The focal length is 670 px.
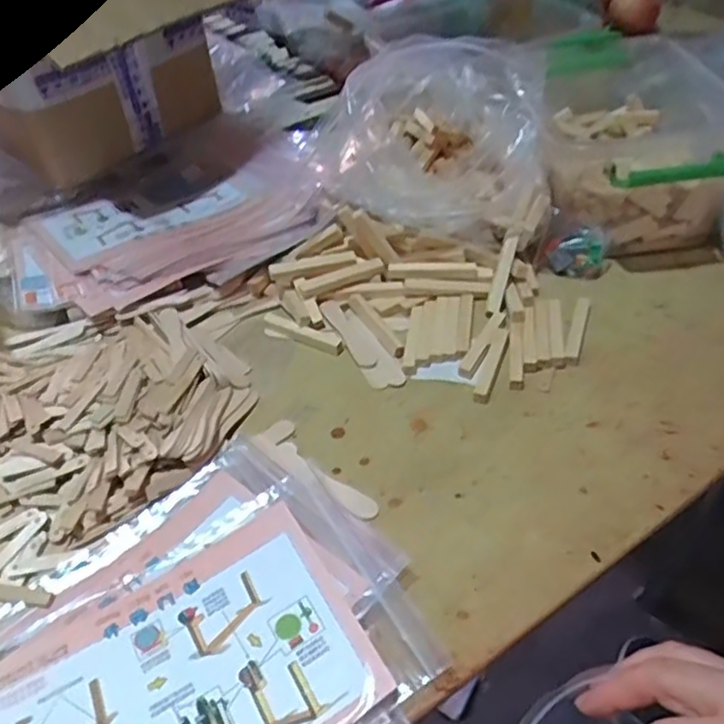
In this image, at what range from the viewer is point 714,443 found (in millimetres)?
461

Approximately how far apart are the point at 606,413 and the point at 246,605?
0.944 feet

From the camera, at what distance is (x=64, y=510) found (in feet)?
1.501

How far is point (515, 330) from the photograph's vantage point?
1.804 ft

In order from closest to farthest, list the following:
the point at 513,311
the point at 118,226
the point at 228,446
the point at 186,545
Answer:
the point at 186,545 < the point at 228,446 < the point at 513,311 < the point at 118,226

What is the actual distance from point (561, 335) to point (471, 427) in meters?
0.116

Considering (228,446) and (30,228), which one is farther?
(30,228)

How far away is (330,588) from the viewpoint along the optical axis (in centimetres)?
40.0

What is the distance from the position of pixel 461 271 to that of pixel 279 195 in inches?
9.20

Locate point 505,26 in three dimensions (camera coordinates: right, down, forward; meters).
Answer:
(0.166, -0.388, 0.780)

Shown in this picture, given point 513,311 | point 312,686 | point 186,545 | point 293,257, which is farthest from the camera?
point 293,257

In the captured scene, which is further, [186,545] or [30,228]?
[30,228]

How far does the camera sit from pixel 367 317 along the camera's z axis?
0.584 meters

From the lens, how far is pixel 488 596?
0.402m

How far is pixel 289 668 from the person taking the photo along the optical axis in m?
0.373

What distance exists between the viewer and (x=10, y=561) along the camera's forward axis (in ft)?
1.437

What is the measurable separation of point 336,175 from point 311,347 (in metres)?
0.156

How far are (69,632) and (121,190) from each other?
50.8 centimetres

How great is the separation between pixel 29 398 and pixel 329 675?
30.9cm

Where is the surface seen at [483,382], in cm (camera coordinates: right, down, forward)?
(9.4, 1.6, 52.2)

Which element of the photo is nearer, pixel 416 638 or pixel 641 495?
pixel 416 638

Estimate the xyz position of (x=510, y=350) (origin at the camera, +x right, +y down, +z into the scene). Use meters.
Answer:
(0.118, -0.009, 0.537)

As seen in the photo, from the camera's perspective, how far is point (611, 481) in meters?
0.449
